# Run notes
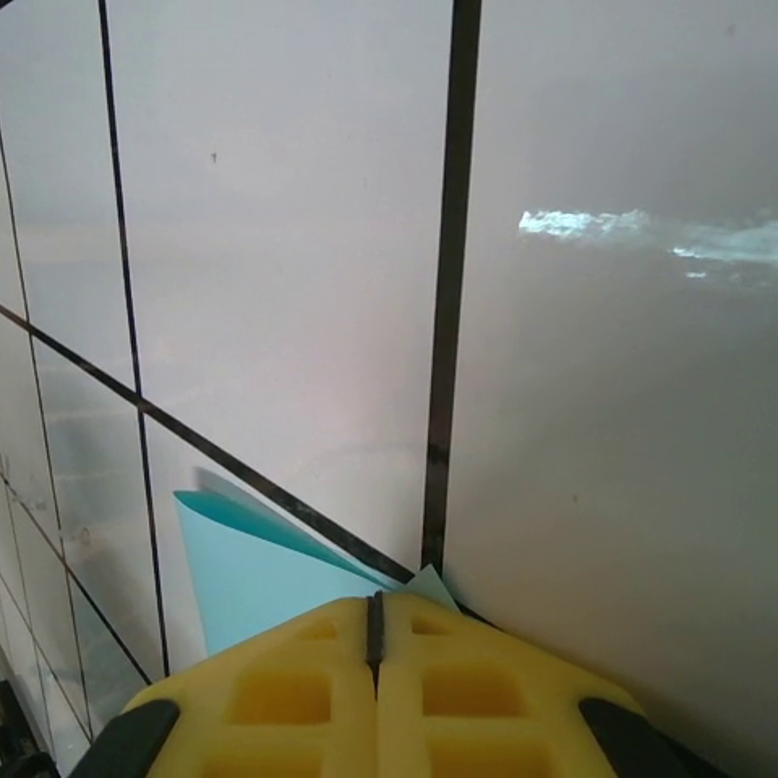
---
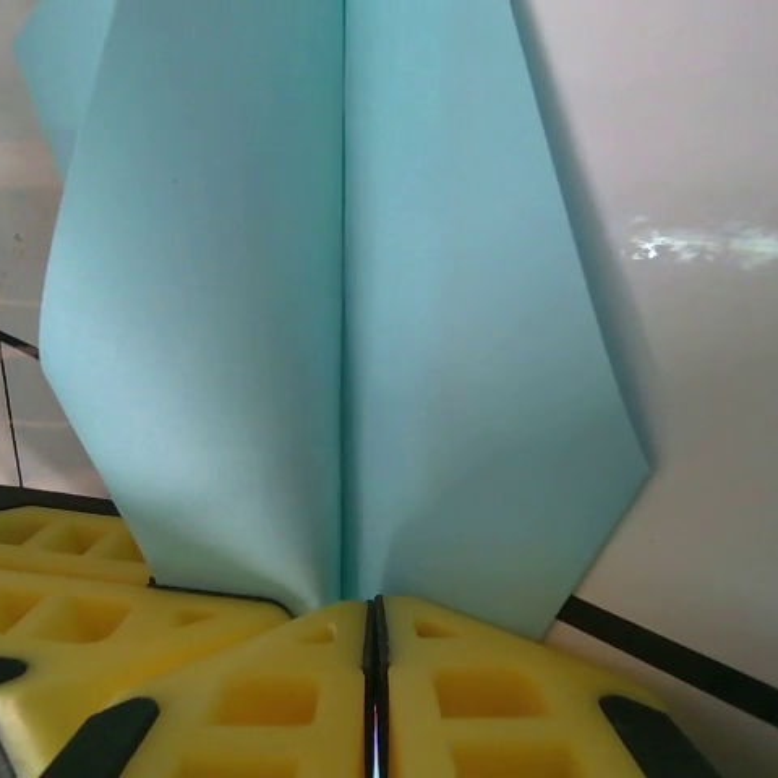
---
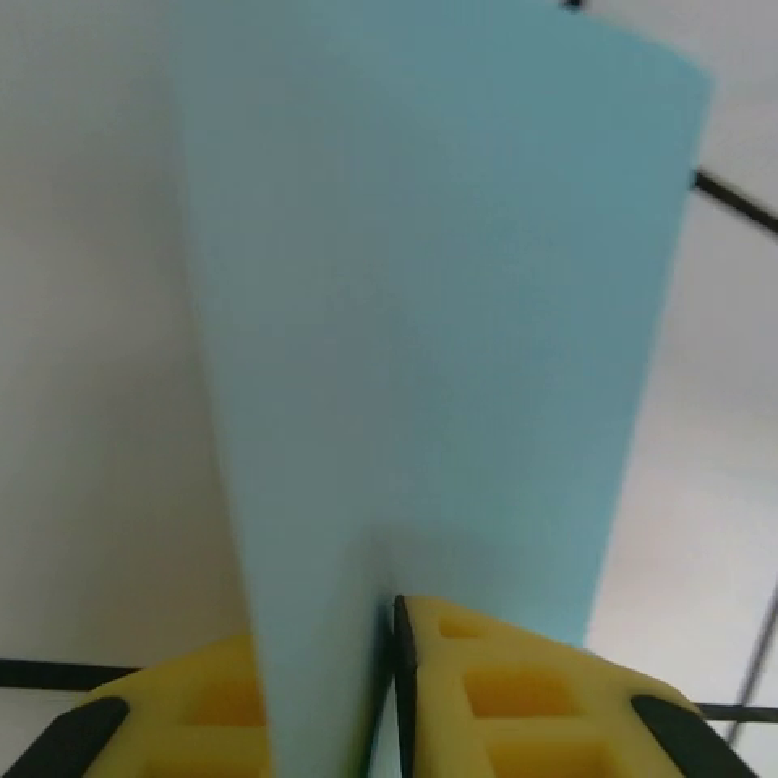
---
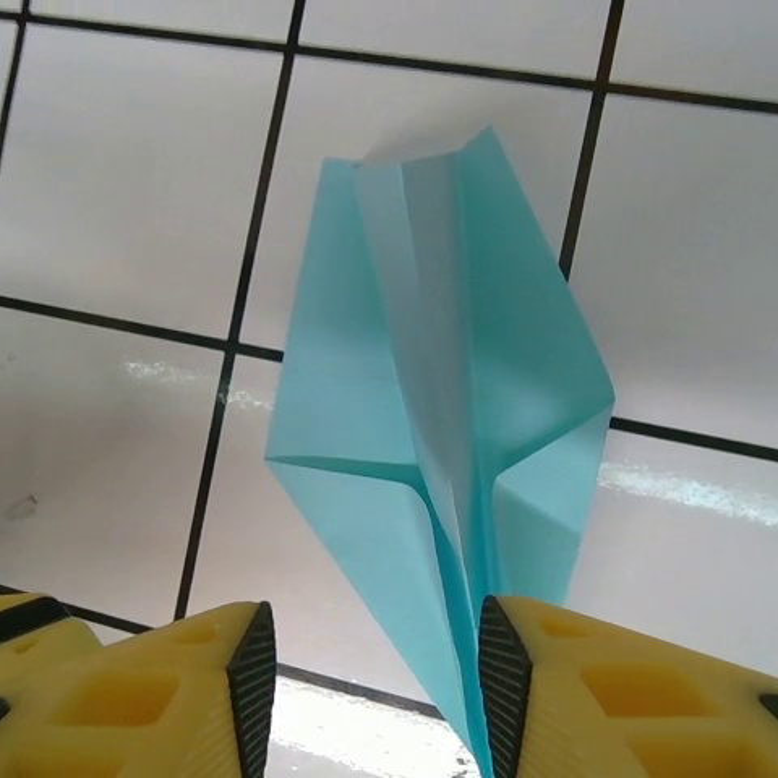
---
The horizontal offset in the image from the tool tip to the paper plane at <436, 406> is 2.0 cm right.
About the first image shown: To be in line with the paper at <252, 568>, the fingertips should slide 2.4 cm left.
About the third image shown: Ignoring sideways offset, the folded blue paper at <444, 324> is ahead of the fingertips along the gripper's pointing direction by 2.7 cm.
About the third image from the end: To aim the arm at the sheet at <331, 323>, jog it 0.6 cm left and 4.1 cm up.
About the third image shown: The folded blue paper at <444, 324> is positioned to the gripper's right.
